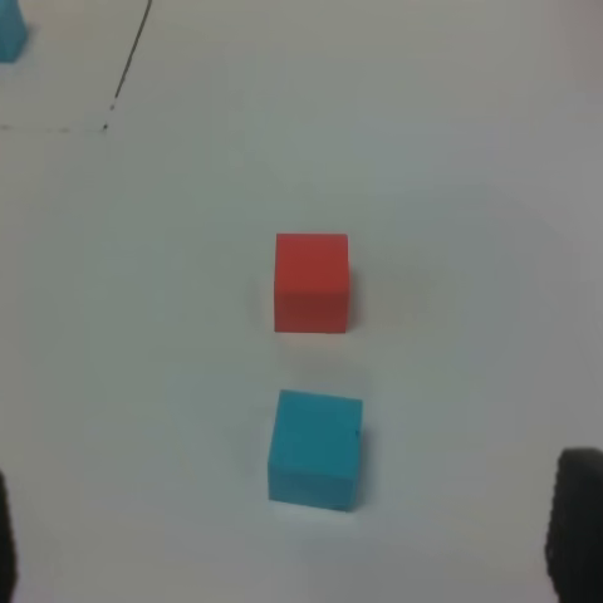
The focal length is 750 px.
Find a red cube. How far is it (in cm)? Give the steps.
Pixel: (312, 280)
Edge pixels: (312, 234), (312, 332)
Size in the image = 332 - 234 = 98 px
Real size: about 5.4 cm
Distance from the camera = focal length * real size / size in the image = 750 * 5.4 / 98 = 41.3 cm
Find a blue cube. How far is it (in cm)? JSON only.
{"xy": [314, 449], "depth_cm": 33.8}
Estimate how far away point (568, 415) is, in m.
0.382
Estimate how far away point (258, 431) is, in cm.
38.2
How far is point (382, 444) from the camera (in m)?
0.375
